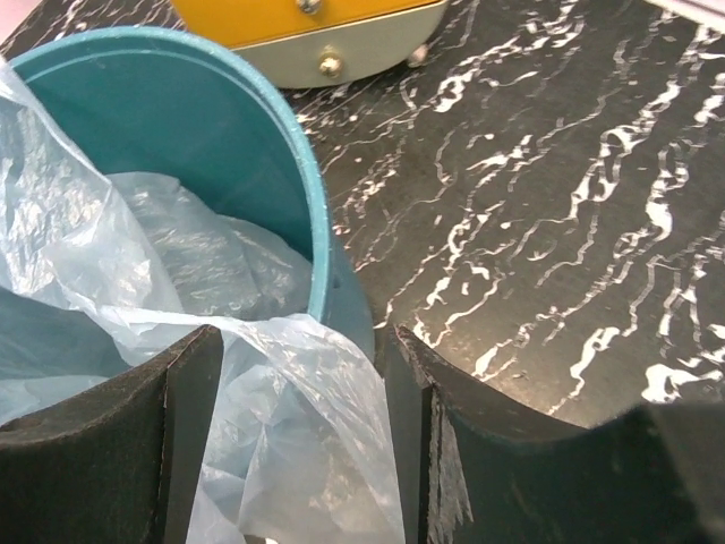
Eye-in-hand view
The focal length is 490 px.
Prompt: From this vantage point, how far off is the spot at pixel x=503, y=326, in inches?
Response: I'd estimate 17 in.

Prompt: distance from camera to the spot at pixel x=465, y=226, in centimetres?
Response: Approximately 46 cm.

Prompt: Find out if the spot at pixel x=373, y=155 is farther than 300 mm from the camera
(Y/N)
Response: Y

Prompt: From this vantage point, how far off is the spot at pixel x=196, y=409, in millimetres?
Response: About 118 mm.

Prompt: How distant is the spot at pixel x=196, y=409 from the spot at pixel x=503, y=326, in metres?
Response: Estimated: 0.35 m.

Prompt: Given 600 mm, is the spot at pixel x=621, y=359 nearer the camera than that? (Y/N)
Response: Y

